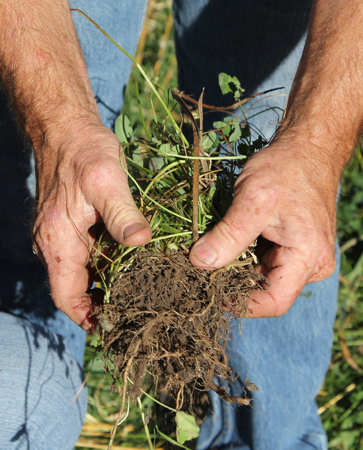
Input: Quick one: depth of the spot at (327,148)?
Output: Roughly 19.3 in
Input: How much distance separates the camera from the green leaf @ (186,427)?
Output: Roughly 19.1 in
Input: Let me check the distance from the spot at (182,170) to the green leaf @ (186,427).
Output: Roughly 8.0 in
Input: distance from the spot at (327,148) to the spot at (57,267)?
Output: Roughly 9.3 in
Input: what depth is the spot at (165,186) at
Output: Roughly 20.2 in
Input: What is the depth value of the spot at (57,267)?
Output: Roughly 19.8 in
